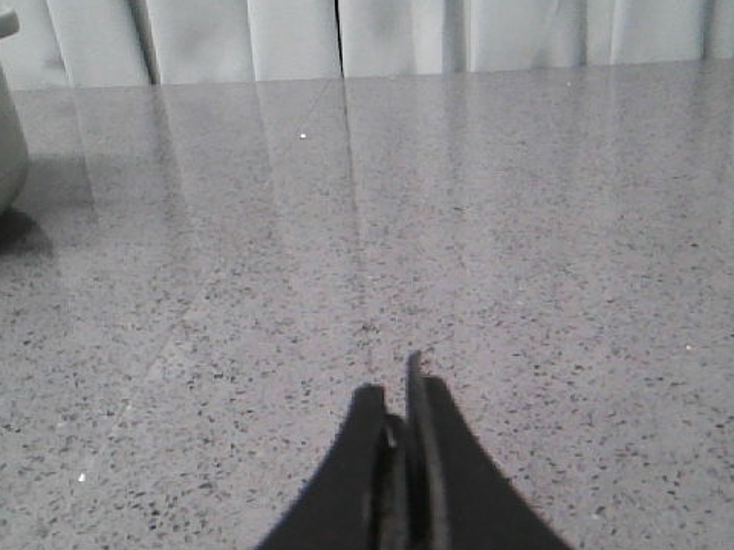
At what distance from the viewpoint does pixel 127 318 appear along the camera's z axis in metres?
0.340

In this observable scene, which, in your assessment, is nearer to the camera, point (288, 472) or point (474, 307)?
point (288, 472)

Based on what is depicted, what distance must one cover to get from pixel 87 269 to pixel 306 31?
43.0 centimetres

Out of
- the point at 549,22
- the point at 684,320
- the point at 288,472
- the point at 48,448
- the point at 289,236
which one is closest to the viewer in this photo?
the point at 288,472

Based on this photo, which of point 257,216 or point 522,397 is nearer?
point 522,397

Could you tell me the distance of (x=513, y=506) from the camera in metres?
0.079

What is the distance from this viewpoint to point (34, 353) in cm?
32.1

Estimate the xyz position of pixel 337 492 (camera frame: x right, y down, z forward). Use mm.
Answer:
(-3, 24, 84)

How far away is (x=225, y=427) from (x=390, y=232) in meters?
0.169

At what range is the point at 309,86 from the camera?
731mm

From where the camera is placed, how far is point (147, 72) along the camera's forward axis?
0.777 m

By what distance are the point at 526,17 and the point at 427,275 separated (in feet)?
1.484

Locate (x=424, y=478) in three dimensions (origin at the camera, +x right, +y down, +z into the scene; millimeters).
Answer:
(7, 23, 87)

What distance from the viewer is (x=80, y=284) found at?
1.231 ft

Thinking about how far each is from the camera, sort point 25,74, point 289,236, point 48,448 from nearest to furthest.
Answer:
point 48,448
point 289,236
point 25,74

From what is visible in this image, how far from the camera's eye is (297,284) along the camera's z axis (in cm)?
35.7

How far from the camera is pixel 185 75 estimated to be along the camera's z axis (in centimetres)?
77.2

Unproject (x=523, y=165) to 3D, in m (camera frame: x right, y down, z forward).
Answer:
(0.103, -0.072, 0.487)

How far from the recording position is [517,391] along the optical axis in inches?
10.67

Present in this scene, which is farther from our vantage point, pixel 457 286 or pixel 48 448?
pixel 457 286

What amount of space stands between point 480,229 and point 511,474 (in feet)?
0.611

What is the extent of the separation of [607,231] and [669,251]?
3.5 cm
